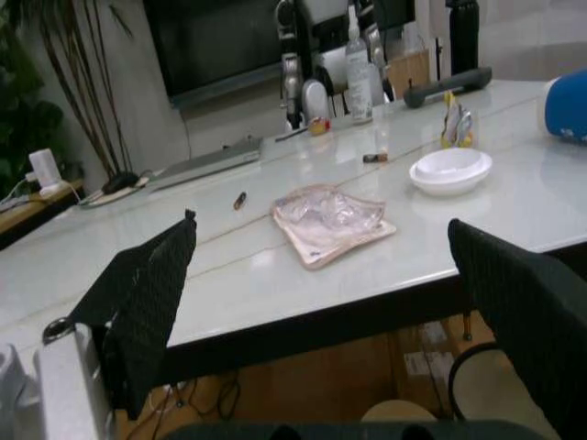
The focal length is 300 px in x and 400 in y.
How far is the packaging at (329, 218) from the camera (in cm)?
35.8
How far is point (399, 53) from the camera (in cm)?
229.9
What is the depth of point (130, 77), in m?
2.447
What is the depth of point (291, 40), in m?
1.088
